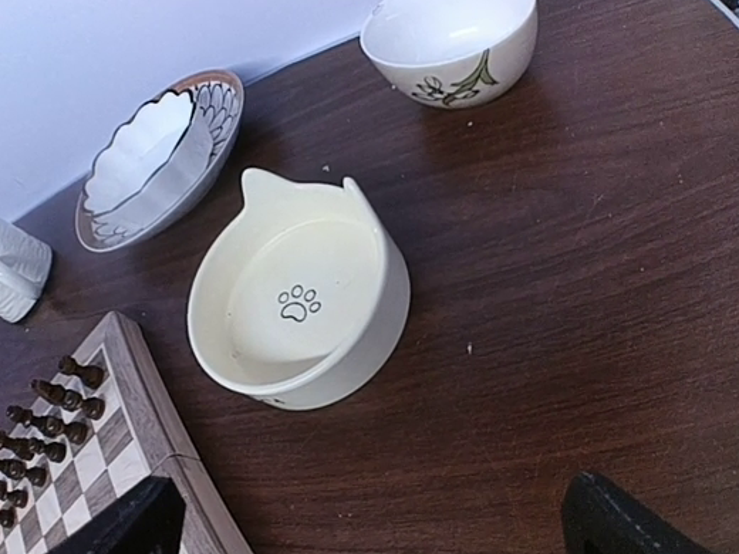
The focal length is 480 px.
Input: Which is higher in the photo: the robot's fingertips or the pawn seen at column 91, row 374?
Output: the pawn seen at column 91, row 374
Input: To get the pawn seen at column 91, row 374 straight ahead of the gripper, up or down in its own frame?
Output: down
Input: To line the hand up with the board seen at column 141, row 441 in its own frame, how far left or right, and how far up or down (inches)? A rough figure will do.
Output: left: 5; down: 5
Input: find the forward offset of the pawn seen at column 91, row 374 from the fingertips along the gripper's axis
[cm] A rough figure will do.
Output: 18
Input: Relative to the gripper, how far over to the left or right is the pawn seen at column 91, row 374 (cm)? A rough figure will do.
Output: left: 20
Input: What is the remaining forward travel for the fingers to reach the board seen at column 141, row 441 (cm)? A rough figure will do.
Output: 13
